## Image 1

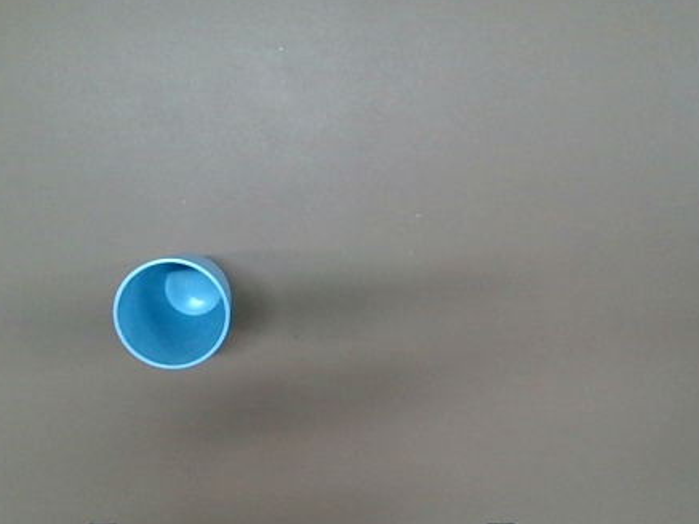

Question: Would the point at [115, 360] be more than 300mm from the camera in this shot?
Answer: yes

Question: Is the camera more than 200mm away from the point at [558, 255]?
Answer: yes

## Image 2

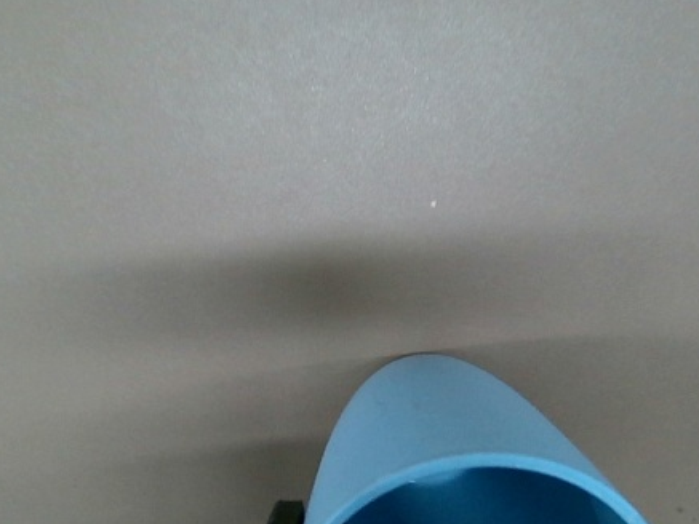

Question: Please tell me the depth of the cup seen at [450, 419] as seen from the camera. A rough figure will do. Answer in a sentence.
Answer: I'd estimate 142mm.

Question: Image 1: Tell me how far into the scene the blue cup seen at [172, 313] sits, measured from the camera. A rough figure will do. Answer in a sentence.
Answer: That's 505mm.

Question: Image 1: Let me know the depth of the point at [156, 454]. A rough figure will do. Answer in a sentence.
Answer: The depth is 540mm.

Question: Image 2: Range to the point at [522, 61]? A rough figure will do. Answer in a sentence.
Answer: It's about 192mm away.

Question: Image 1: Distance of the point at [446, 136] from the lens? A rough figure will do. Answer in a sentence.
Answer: It's roughly 514mm from the lens.

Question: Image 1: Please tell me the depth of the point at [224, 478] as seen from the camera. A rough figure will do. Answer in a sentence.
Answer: That's 551mm.

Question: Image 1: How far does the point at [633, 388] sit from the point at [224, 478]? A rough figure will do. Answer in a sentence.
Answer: The distance is about 387mm.

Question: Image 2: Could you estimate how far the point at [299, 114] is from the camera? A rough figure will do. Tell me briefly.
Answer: 195mm, roughly.

